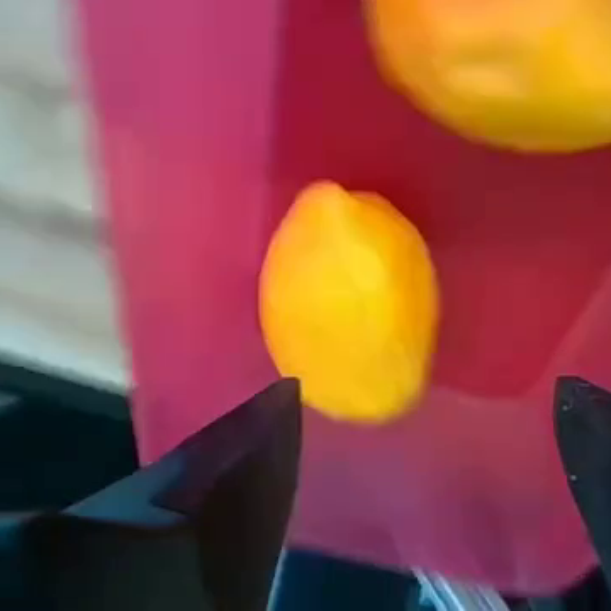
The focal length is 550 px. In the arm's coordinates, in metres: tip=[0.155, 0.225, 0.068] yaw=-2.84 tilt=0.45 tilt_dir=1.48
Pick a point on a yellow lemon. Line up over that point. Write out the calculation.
Yellow lemon: pixel (348, 277)
Spot straight below the gripper: (468, 205)
Gap right in the image ≈ -0.024 m
Gap up in the image ≈ 0.006 m, ignoring height (the point only appears below the landing spot because of the viewpoint)
Image right, in the arm's axes = (cos(yaw), sin(yaw)) = (cos(-2.84), sin(-2.84)) = (-0.955, -0.297)
Image up, in the arm's axes = (-sin(yaw), cos(yaw)) = (0.297, -0.955)
Move = gap right × image right + gap up × image up = -0.024 × (-0.955, -0.297) + 0.006 × (0.297, -0.955) = (0.025, 0.001) m
Target = tip + move = (0.155, 0.225) + (0.025, 0.001) = (0.180, 0.226) m
Distance to move = √(0.025² + 0.001²) = 0.025 m
Lined up already (within 0.02 m)? 0.025 ≥ 0.02, so no
